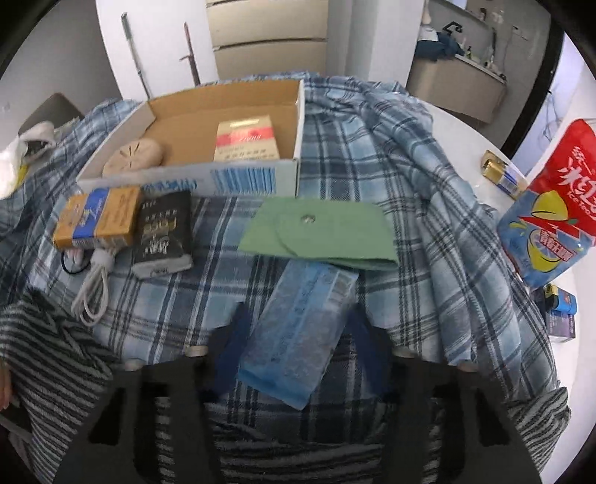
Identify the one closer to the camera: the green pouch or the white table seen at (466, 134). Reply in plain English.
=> In the comparison between the green pouch and the white table, the closer to the camera is the green pouch.
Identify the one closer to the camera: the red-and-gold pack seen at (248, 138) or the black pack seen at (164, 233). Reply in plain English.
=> In the comparison between the red-and-gold pack seen at (248, 138) and the black pack seen at (164, 233), the closer to the camera is the black pack.
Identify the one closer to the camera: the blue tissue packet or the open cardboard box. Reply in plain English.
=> In the comparison between the blue tissue packet and the open cardboard box, the closer to the camera is the blue tissue packet.
